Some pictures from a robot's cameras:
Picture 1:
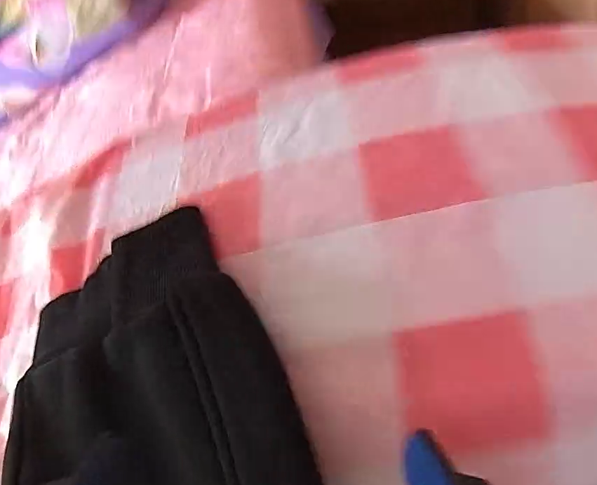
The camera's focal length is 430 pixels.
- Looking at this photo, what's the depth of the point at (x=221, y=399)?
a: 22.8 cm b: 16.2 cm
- b
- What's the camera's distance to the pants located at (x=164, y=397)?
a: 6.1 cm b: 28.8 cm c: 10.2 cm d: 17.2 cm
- d
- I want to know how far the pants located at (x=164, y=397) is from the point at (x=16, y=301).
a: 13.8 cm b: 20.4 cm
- b
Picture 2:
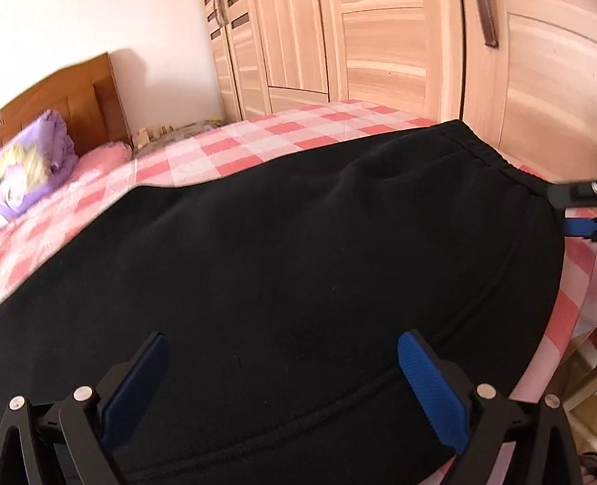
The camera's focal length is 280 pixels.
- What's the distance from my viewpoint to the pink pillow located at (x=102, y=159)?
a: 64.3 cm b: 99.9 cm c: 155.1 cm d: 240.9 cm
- b
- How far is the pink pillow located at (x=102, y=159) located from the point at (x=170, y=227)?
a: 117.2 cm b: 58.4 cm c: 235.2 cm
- a
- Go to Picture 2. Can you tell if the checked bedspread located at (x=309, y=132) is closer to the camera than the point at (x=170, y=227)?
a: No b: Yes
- a
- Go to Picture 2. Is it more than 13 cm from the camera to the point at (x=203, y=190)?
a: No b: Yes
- b
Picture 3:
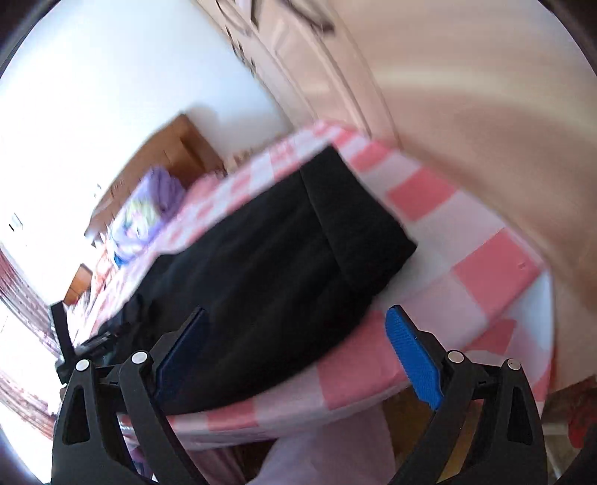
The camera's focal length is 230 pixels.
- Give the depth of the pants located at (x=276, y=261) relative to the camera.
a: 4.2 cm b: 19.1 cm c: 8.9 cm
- b
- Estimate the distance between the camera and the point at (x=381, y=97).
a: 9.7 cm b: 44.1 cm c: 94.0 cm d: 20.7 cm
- d
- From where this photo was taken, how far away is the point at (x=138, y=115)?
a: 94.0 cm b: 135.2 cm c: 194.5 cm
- b
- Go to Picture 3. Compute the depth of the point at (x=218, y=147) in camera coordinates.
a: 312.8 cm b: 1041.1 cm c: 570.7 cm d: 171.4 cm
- d
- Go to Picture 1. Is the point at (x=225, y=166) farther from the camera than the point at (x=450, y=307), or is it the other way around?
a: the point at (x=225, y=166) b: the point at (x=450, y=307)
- a
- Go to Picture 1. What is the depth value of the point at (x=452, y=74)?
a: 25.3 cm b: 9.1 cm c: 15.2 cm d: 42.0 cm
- a
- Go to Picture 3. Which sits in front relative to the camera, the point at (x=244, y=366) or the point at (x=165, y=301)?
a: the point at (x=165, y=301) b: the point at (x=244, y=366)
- b
